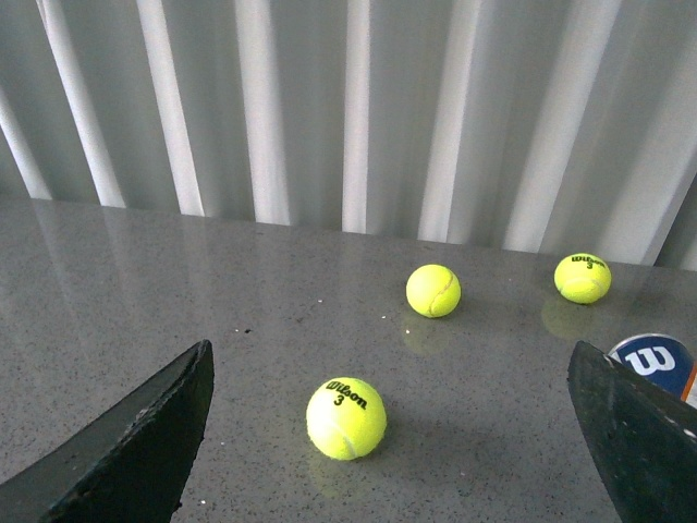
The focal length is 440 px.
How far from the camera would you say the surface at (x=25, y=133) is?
778 millimetres
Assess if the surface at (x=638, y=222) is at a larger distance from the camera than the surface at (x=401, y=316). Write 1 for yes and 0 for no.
1
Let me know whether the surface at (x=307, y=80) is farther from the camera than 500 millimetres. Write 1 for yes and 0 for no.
1
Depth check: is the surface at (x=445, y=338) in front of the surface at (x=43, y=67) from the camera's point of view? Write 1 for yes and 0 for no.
1
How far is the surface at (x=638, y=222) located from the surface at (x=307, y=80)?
549 millimetres
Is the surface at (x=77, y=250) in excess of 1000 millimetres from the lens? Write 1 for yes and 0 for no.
0
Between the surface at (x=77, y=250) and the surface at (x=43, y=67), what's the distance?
309 millimetres
